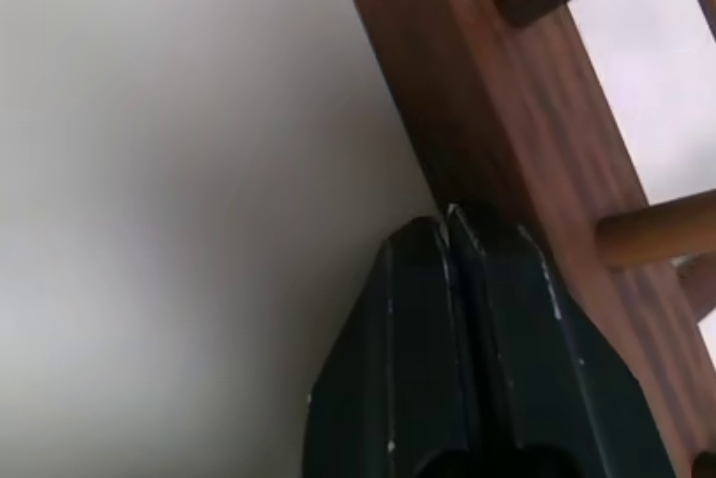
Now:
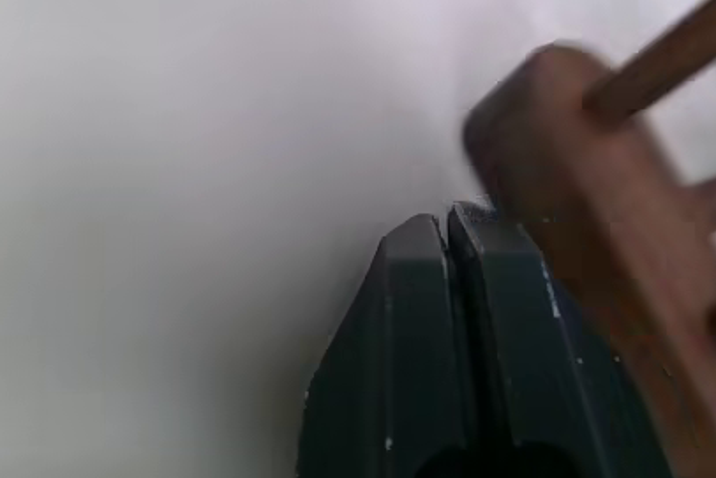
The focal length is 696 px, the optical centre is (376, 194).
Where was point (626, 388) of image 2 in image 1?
on the gripper
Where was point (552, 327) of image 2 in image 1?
on the gripper
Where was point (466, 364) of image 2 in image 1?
on the gripper
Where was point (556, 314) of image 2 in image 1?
on the gripper
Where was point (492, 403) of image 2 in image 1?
on the gripper
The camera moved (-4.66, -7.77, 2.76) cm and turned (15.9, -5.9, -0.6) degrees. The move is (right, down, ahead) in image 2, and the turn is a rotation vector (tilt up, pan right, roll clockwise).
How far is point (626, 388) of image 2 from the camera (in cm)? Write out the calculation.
Match in image 1: it moves with the camera, so can't triangulate
Depth by eye: about 6.5 cm
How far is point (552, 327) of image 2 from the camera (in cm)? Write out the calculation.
Match in image 1: it moves with the camera, so can't triangulate
Depth by eye: about 6.8 cm
